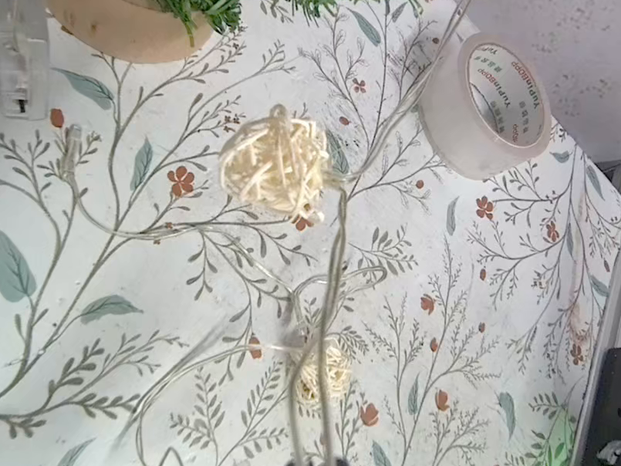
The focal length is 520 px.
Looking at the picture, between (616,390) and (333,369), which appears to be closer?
(333,369)

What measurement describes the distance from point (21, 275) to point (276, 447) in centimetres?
14.6

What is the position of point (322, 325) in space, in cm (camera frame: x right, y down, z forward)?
(0.7, 4.8, 29.4)

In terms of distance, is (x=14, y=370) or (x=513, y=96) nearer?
(x=14, y=370)

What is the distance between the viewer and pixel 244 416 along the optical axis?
0.27 metres

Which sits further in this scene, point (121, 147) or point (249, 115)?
point (249, 115)

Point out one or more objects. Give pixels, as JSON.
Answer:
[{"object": "clear battery box", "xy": [19, 57]}]

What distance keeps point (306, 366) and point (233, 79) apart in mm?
165

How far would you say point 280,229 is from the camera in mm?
307

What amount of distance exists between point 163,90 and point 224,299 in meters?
0.12

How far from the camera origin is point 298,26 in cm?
34.8

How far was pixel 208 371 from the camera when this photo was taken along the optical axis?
0.884ft

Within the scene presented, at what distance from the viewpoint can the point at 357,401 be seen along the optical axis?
303 millimetres

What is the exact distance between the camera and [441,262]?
0.36m

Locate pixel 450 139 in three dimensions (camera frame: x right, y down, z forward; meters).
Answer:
(0.102, -0.065, 0.374)

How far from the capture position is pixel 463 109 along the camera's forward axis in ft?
1.19

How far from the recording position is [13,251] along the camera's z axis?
9.54 inches

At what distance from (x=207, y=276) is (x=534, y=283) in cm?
25.8
